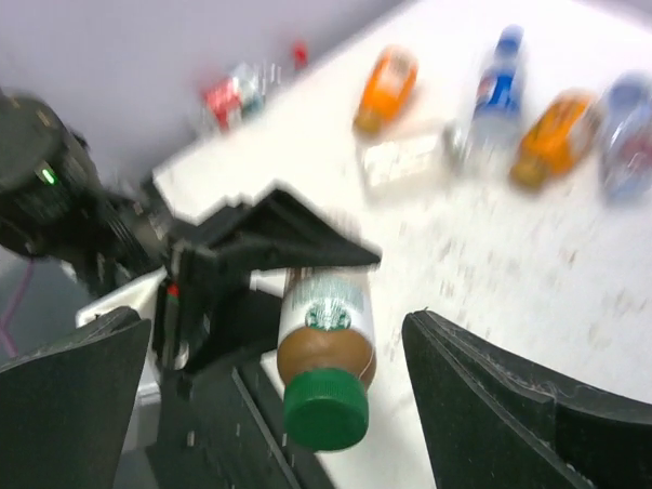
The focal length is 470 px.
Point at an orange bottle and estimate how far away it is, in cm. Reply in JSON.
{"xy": [389, 86], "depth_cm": 65.5}
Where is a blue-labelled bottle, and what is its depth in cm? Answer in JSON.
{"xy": [631, 143], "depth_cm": 52.2}
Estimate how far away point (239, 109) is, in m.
0.768
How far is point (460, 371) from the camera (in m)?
0.102
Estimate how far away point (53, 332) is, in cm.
66.5
